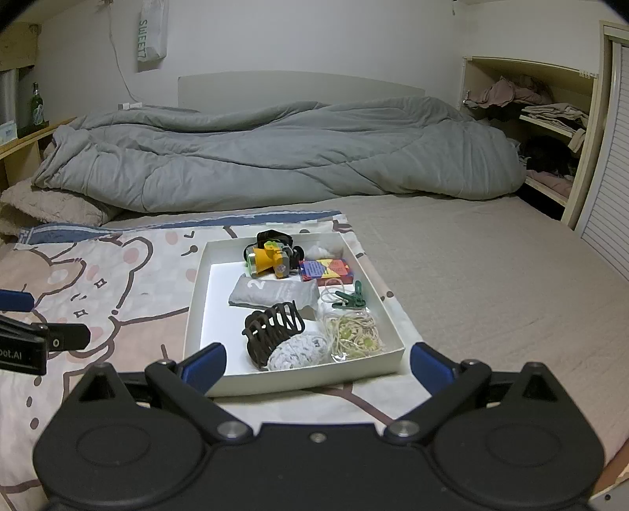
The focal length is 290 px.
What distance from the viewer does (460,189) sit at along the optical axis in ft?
2.986

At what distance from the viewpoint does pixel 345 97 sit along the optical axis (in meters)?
1.163

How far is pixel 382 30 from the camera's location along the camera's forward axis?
1.001 m

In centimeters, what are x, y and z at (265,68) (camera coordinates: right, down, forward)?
(-24.0, -89.1, 103.9)

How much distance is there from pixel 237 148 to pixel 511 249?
0.848 metres

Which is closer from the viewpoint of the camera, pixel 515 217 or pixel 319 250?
pixel 319 250

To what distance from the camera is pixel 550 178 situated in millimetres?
901

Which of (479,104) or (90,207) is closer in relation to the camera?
(90,207)

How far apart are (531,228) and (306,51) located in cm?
115.8

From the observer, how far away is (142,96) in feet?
3.165

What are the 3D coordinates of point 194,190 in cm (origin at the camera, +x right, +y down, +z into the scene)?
(-35.3, -22.6, 74.5)

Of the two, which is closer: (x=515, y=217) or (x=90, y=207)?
(x=90, y=207)

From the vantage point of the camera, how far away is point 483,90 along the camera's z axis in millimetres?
1193

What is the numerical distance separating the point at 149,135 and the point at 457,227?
1.032 metres

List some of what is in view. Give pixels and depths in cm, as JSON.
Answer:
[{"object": "cartoon-print blanket", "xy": [117, 275], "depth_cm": 50.6}, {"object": "white tray", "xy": [196, 298], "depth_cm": 42.5}]

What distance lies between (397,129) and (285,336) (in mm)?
971

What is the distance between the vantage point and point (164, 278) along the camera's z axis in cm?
51.0

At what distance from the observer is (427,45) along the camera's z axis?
106.2cm
